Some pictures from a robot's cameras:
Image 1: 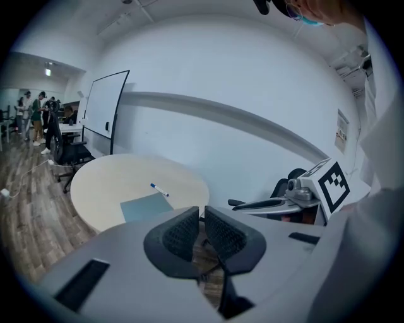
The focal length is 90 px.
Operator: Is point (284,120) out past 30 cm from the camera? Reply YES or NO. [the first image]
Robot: YES.
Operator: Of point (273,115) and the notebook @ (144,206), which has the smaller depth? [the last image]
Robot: The notebook @ (144,206).
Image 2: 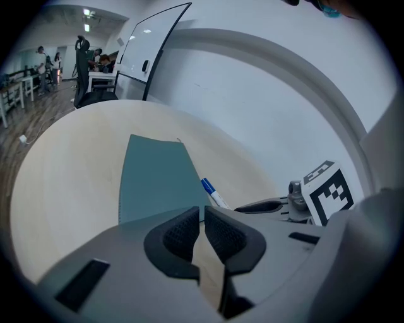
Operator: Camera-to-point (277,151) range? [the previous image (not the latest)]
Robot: 97.3 cm.
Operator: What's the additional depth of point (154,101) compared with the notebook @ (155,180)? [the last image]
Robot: 96.8 cm.
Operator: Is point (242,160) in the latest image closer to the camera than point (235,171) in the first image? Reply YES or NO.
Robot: YES.
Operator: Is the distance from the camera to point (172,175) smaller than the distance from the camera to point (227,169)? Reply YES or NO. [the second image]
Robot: YES.
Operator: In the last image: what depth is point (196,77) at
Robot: 77.1 cm.
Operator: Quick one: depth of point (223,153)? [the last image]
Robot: 42.1 cm.
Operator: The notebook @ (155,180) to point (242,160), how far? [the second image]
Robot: 42.6 cm.
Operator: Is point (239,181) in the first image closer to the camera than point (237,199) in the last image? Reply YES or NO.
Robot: NO.
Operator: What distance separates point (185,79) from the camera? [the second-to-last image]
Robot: 86.5 cm.
